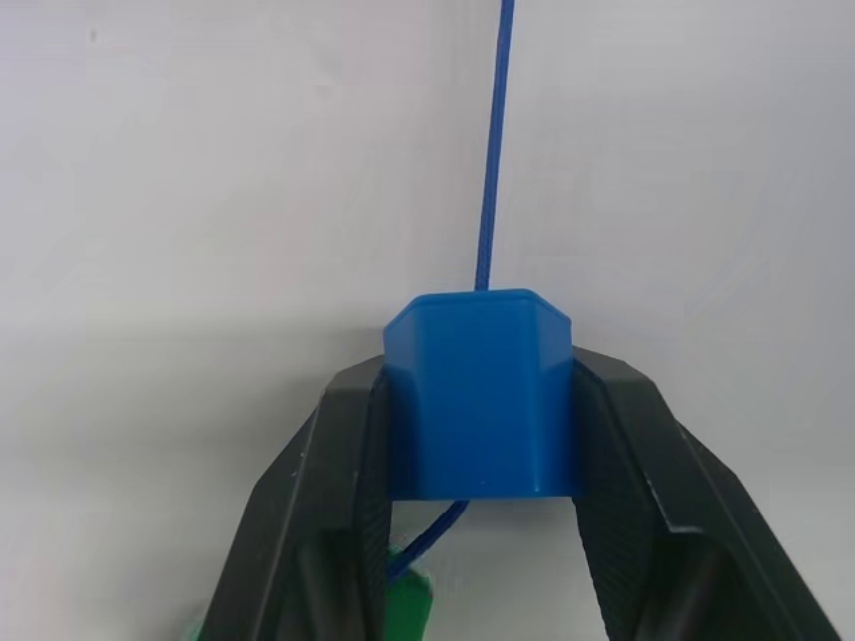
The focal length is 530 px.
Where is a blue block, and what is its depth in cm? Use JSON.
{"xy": [478, 361], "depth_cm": 7.8}
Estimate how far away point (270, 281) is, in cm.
11.3
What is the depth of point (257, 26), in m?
0.123
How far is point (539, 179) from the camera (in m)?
0.111
